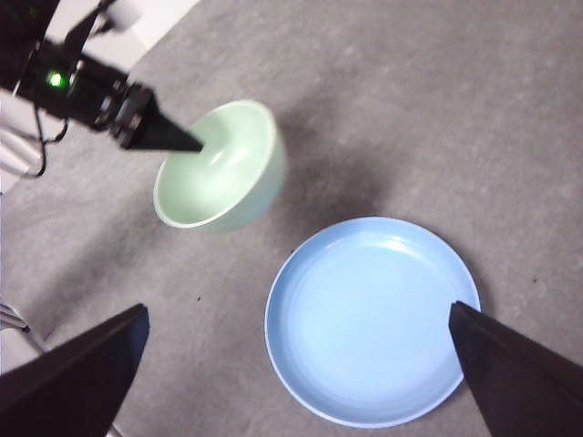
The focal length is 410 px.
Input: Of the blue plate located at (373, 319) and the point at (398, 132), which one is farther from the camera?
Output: the point at (398, 132)
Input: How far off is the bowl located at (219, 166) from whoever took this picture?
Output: approximately 16.9 inches
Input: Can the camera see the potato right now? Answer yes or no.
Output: no
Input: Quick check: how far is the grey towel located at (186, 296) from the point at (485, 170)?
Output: not in the image
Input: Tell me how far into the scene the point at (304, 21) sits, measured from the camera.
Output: approximately 28.4 inches
